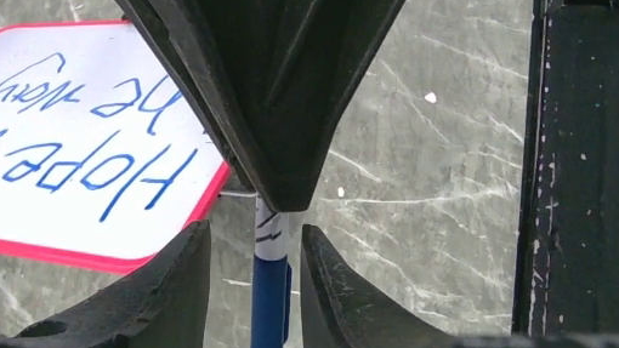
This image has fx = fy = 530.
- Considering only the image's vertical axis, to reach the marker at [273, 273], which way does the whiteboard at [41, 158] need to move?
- Down
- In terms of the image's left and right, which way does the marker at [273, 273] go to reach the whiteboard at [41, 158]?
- Left
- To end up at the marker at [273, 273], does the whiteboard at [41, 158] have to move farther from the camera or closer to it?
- Closer
